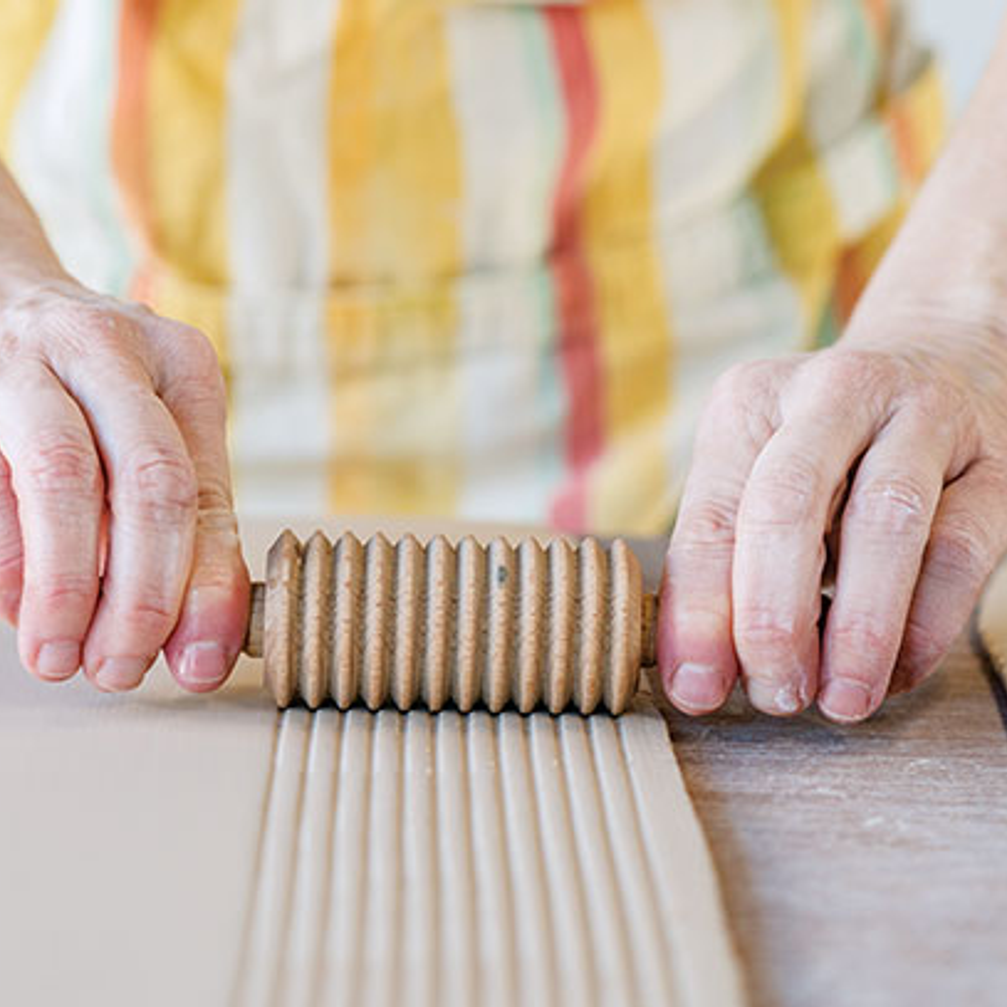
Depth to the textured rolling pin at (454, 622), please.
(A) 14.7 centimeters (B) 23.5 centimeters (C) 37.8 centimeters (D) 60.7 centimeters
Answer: (D)
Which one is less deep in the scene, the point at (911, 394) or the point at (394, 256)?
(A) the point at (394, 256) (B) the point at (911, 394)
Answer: (B)
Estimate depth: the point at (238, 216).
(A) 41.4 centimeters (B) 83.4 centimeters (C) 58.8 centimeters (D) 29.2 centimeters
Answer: (B)
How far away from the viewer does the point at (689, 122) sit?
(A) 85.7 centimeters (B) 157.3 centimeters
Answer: (A)
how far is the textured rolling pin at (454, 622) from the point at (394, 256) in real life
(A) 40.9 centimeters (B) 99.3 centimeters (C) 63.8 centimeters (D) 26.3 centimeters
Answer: (D)
